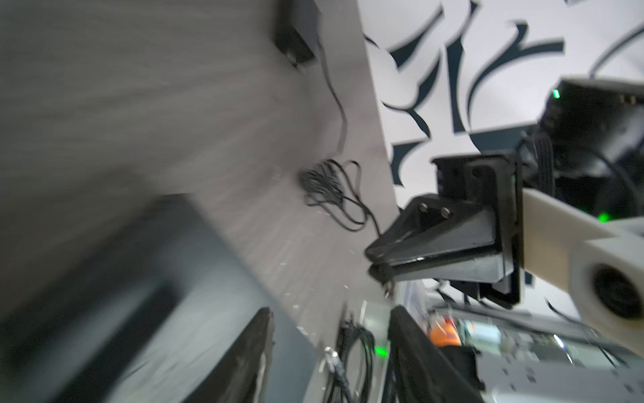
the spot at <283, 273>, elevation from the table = 0.0 inches
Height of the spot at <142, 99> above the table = 0.0 inches
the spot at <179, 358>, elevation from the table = 1.0 inches
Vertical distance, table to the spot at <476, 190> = 5.6 inches
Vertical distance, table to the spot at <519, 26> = 9.2 inches
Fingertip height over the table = 3.2 inches
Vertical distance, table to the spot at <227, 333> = 1.0 inches
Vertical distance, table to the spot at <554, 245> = 6.9 inches
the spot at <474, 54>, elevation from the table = 6.7 inches
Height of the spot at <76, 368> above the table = 1.0 inches
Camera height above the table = 5.1 inches
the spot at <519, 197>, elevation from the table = 6.5 inches
